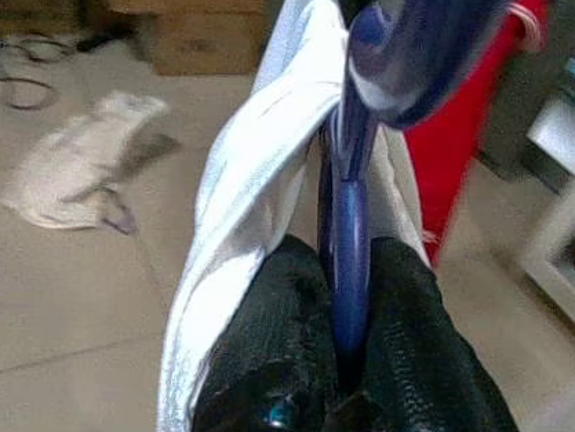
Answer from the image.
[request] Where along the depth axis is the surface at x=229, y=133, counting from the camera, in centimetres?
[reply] Seen from the camera, the surface at x=229, y=133 lies at a depth of 10.5 centimetres.
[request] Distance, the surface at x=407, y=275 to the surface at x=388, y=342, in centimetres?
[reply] Straight-line distance, the surface at x=407, y=275 to the surface at x=388, y=342: 1.5 centimetres.
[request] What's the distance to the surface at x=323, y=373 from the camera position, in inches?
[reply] The range from the camera to the surface at x=323, y=373 is 2.4 inches.
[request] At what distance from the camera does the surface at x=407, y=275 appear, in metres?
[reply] Seen from the camera, the surface at x=407, y=275 lies at a depth of 0.076 metres.
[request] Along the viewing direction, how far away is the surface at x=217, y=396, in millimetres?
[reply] The depth of the surface at x=217, y=396 is 60 millimetres.
